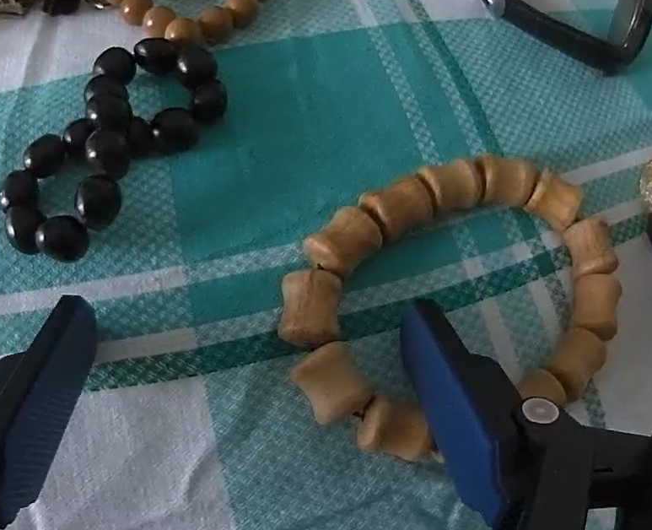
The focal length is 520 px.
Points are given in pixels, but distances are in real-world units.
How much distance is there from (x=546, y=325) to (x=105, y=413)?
0.105 meters

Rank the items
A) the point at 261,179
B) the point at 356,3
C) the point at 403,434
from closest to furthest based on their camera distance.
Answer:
the point at 403,434, the point at 261,179, the point at 356,3

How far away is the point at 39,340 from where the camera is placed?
3.43 inches

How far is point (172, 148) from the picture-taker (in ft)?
0.403

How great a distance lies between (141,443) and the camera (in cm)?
10.1

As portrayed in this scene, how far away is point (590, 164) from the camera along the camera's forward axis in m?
0.145

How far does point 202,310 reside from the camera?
0.113 meters

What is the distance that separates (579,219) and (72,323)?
4.95 inches

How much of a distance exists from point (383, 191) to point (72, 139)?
7.7 centimetres

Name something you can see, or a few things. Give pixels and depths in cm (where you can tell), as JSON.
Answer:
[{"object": "dark wristwatch", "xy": [571, 1], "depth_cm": 17.6}, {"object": "black bead bracelet", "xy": [115, 136]}, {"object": "tan barrel-bead bracelet", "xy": [461, 195]}]

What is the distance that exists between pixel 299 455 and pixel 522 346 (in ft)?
0.191

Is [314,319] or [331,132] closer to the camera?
[314,319]

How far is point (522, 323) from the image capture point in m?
0.123

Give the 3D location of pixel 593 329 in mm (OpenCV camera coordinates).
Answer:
(67, 18, 117)

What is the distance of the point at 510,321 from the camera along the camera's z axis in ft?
0.403

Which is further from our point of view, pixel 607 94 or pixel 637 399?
pixel 607 94

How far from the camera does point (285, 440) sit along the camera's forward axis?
0.347 feet

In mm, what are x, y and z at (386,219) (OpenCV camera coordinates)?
(14, -10, 118)
